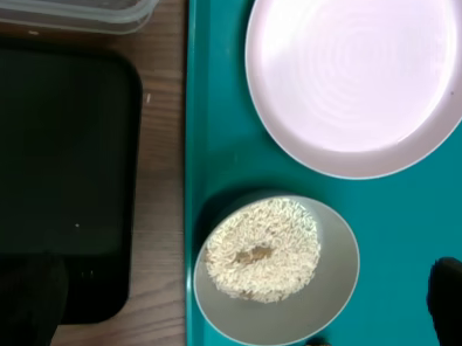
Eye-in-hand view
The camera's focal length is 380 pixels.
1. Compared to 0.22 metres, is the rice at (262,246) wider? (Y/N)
N
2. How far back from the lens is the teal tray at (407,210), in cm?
approximately 33 centimetres
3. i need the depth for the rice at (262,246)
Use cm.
approximately 29 centimetres
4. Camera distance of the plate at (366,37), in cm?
approximately 28 centimetres
